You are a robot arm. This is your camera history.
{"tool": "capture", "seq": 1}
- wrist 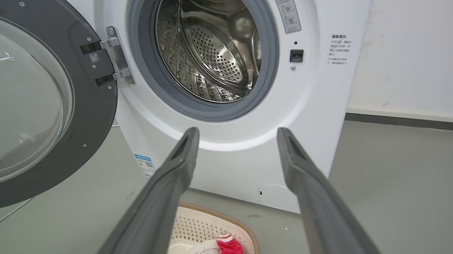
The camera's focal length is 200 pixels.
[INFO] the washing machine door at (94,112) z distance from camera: 48 centimeters.
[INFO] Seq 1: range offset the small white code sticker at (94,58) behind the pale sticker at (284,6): 13 centimeters.
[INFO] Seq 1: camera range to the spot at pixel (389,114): 87 centimeters.
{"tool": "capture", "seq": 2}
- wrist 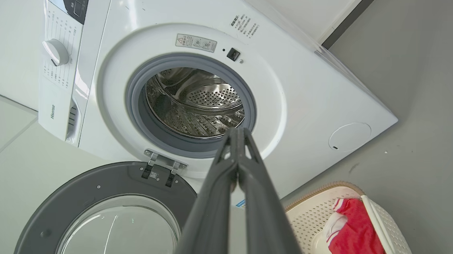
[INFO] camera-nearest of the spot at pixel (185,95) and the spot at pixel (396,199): The spot at pixel (396,199).
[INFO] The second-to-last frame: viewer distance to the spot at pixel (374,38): 75 centimeters.
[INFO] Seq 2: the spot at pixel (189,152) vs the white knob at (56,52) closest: The white knob at (56,52).
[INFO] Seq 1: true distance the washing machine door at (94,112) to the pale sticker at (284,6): 47 centimeters.
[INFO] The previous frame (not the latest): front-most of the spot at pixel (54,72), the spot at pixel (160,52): The spot at pixel (54,72).
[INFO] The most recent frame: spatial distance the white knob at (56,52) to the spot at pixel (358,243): 74 centimeters.
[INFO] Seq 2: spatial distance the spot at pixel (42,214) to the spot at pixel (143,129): 30 centimeters.
